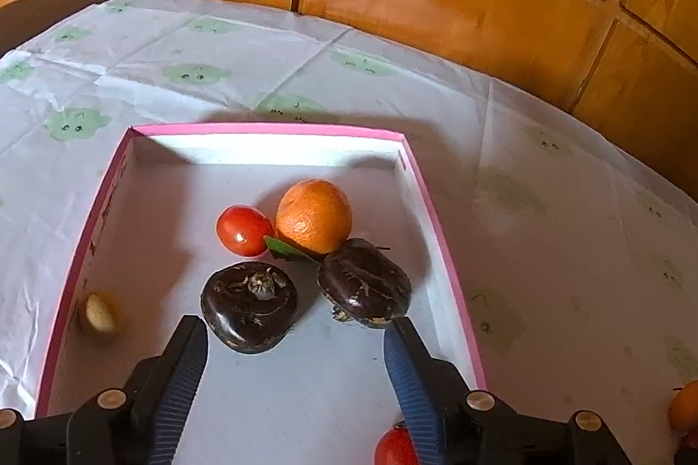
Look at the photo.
Before I do anything, I need to know how wide the orange fruit at 313,215 is. In cm, please. A rough figure will do. Don't use digits.
four centimetres
How wide does the red tomato at 242,226 measure? In cm, please. A rough figure will do. Don't use digits.
three centimetres
